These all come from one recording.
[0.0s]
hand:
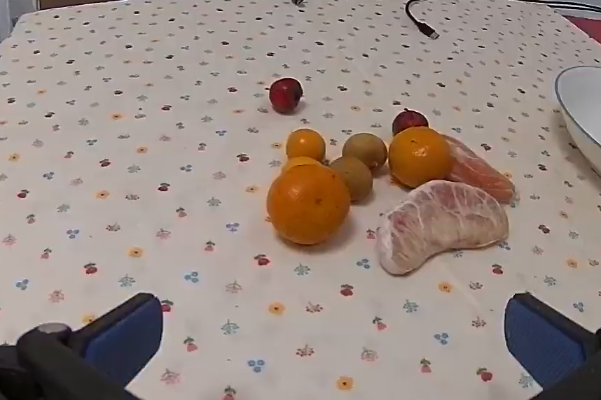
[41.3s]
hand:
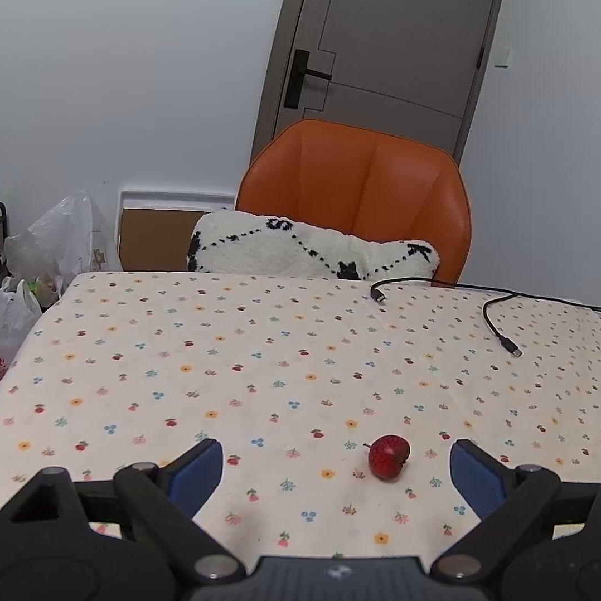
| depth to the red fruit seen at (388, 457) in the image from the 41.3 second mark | 223mm |
